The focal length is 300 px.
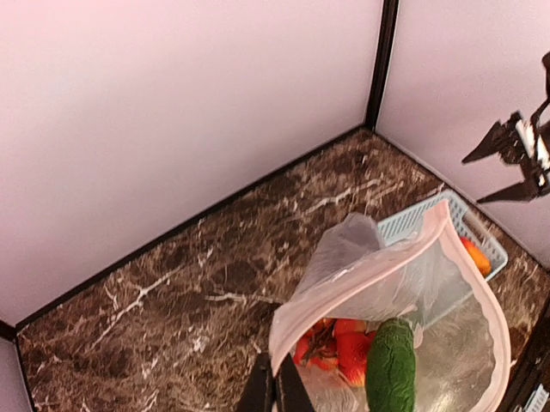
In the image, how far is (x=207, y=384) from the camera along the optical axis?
0.434 meters

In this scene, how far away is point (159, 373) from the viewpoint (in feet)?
1.456

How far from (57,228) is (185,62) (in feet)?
1.271

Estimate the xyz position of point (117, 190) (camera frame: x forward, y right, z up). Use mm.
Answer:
(509, -285, 33)

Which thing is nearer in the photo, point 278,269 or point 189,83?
point 189,83

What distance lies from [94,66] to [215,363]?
20.45 inches

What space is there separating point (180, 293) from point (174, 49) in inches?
17.48

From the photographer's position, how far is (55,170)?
0.403 meters

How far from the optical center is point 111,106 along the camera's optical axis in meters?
0.409

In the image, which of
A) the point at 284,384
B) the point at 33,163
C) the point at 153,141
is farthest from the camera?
the point at 153,141

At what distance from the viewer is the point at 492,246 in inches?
18.88

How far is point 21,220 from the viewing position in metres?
0.401

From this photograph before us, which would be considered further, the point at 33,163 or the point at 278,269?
the point at 278,269

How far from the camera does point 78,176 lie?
440mm

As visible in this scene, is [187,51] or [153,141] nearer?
[187,51]

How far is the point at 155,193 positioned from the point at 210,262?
0.180 m

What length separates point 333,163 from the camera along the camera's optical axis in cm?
75.2

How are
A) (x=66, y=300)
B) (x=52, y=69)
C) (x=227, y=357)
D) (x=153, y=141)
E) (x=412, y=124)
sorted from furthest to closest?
(x=412, y=124)
(x=66, y=300)
(x=153, y=141)
(x=227, y=357)
(x=52, y=69)

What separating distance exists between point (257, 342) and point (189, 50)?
513 mm

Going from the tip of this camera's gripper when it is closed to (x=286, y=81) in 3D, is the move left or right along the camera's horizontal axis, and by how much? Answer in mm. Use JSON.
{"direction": "right", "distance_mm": 38}

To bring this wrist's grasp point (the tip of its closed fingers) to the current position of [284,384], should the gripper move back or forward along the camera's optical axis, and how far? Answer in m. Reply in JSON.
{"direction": "back", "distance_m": 0.022}

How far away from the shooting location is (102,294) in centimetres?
54.2

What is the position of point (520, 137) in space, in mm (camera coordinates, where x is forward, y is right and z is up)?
(197, 232, 64)

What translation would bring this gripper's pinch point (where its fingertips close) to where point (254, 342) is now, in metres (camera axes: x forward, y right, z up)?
(0.389, -0.026, -0.182)

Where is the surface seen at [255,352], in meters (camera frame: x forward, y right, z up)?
(0.469, -0.021, -0.251)

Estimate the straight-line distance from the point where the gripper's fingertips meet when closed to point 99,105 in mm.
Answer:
458

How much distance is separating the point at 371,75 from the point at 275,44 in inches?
14.92
